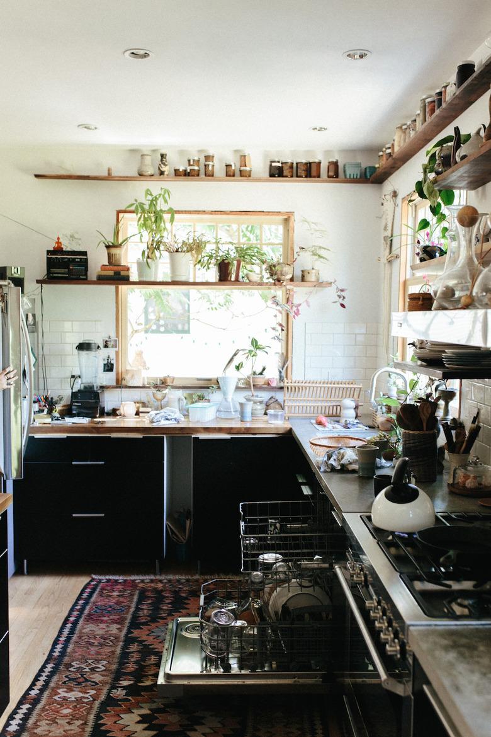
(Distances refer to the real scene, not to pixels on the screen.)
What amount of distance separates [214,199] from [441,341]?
9.82 feet

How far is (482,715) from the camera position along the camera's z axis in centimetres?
110

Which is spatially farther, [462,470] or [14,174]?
[14,174]

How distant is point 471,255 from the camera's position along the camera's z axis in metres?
2.24

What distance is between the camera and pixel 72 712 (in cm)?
271

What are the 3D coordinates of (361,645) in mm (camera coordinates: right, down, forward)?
(340, 812, 1917)

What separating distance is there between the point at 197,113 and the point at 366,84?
1.08 meters

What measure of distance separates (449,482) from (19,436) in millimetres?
2291

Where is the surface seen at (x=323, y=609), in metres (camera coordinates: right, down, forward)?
(0.30, 0.94, 2.57)

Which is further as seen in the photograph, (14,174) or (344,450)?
(14,174)

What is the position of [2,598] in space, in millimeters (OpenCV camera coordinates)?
(-929, 877, 2502)

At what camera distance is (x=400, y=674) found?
1505mm

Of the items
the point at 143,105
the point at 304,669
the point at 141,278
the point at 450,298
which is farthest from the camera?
the point at 141,278

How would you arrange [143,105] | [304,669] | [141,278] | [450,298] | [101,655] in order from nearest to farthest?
1. [450,298]
2. [304,669]
3. [101,655]
4. [143,105]
5. [141,278]

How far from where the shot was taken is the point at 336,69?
3.16 metres

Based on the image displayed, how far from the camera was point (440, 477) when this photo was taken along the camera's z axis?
285cm

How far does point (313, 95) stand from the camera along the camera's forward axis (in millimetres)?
3551

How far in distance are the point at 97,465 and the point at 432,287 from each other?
249cm

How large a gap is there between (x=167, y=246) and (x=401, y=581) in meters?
3.35

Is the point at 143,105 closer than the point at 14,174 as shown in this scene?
Yes

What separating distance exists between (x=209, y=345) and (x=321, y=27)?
8.51 feet

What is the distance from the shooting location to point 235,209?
4762 millimetres

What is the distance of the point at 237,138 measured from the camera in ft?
14.7
